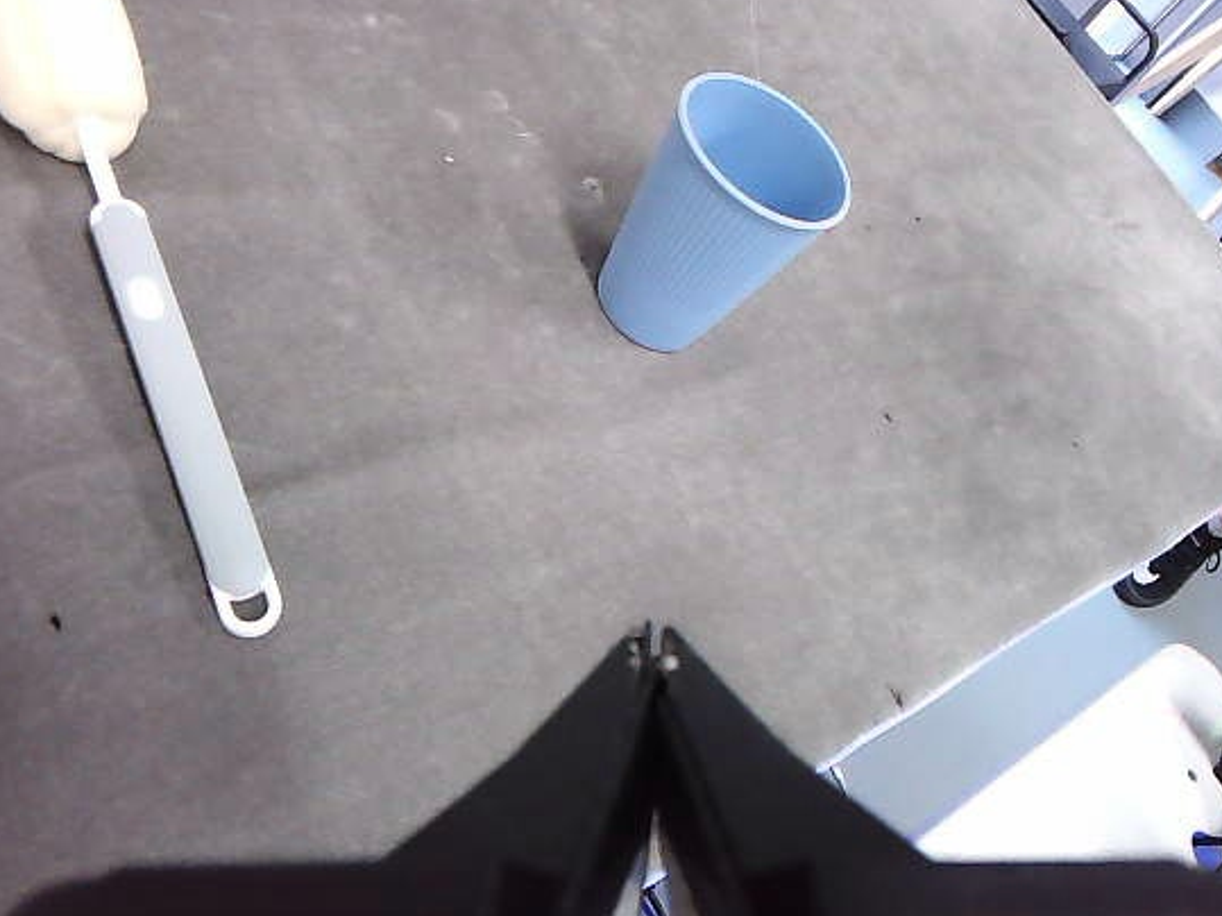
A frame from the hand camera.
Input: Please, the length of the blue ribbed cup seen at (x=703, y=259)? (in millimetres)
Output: 126 millimetres.
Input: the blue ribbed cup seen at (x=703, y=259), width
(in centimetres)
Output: 7.3 centimetres.
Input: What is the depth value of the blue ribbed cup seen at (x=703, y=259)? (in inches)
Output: 17.5 inches.
